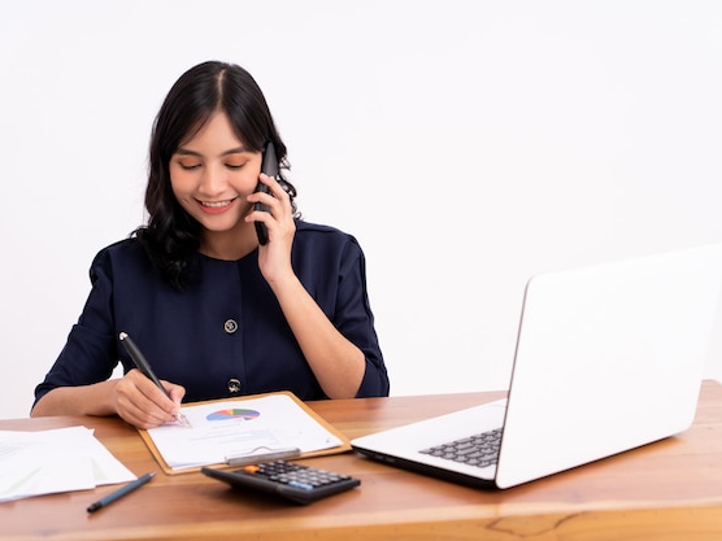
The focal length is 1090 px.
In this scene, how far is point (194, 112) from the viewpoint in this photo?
6.82ft

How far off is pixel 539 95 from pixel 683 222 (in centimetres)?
69

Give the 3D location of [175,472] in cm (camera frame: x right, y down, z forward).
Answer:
(-25, 28, 149)

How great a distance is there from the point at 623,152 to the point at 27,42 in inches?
78.0

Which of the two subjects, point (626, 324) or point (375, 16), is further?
point (375, 16)

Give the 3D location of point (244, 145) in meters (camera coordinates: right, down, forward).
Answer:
(-0.23, -0.24, 2.12)

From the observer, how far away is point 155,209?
2.23 metres

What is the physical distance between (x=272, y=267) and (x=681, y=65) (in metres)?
2.20

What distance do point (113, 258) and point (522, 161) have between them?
1.84 metres

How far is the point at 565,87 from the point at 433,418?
2.17 metres

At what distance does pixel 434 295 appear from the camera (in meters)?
3.70

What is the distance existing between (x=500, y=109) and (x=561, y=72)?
242mm

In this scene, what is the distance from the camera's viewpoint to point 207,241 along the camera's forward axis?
226cm

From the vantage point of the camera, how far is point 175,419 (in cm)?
172

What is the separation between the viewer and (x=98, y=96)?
3390 millimetres

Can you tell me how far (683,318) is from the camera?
5.09 ft

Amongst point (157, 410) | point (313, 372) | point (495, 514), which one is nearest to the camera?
point (495, 514)

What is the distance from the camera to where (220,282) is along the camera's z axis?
2192 mm

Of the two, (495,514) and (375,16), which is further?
(375,16)

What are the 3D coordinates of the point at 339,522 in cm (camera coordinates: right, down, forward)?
(-3, 30, 131)

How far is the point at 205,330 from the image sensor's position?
214 cm

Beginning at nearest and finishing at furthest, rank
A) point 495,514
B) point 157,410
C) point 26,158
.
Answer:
point 495,514 < point 157,410 < point 26,158
